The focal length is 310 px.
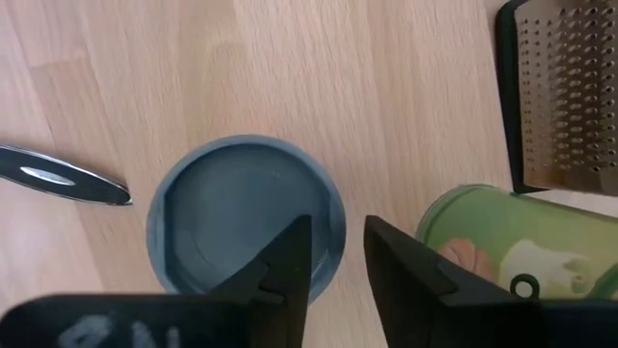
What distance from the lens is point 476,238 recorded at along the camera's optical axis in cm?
12.7

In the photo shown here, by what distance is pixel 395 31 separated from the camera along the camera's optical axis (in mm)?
156

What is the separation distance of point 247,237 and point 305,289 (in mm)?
43

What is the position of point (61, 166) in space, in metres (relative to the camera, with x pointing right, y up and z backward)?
(-0.143, 0.004, -0.180)

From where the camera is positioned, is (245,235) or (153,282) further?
(153,282)

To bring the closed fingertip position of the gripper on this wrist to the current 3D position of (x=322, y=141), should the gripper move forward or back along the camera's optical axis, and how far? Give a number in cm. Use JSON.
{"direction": "forward", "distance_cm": 5.0}

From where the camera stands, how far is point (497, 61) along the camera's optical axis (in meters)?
0.207

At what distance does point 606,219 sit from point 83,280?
264mm

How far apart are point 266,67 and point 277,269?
11.5 centimetres

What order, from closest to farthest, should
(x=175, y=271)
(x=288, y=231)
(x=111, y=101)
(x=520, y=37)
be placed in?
(x=288, y=231) < (x=175, y=271) < (x=111, y=101) < (x=520, y=37)

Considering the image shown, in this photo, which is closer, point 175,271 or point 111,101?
point 175,271

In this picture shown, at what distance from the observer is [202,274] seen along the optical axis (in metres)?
0.114

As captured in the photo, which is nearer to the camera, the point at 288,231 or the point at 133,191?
the point at 288,231

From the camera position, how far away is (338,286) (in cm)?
16.8

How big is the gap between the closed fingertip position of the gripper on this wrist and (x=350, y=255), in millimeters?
64

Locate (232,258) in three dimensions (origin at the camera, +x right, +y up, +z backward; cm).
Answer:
(-2.8, -3.2, -11.8)

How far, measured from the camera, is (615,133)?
6.08 inches

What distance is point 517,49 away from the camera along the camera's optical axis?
0.655ft

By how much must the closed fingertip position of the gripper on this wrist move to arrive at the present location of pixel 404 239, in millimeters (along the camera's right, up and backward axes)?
(15, 2, 28)

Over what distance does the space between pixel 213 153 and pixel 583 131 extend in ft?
0.635

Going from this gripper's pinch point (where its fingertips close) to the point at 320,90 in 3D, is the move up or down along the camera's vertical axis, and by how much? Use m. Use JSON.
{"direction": "up", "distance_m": 0.060}

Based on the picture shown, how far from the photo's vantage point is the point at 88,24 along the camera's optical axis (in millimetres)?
143

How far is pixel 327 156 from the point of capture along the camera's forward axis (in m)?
0.160

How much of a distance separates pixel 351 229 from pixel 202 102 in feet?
0.324

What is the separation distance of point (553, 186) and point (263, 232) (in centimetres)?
18.4

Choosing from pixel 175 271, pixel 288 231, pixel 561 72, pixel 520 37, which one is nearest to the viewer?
pixel 288 231

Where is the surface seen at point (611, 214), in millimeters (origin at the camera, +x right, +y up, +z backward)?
(224, -29, -228)
